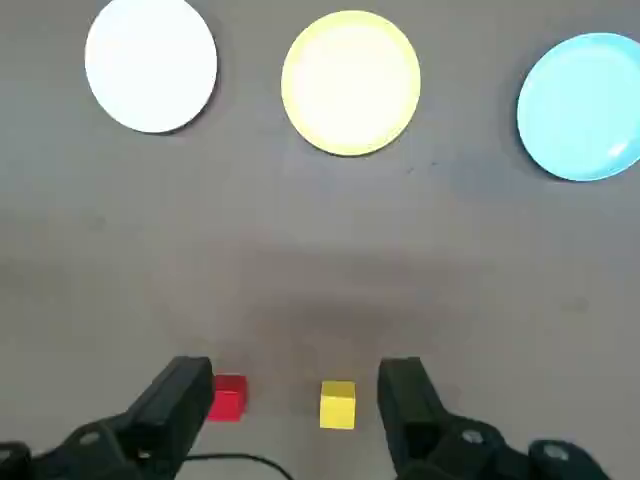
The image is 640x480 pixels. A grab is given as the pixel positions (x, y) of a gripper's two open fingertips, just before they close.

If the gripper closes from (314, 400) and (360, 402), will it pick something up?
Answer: Yes

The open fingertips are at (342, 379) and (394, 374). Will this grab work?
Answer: No

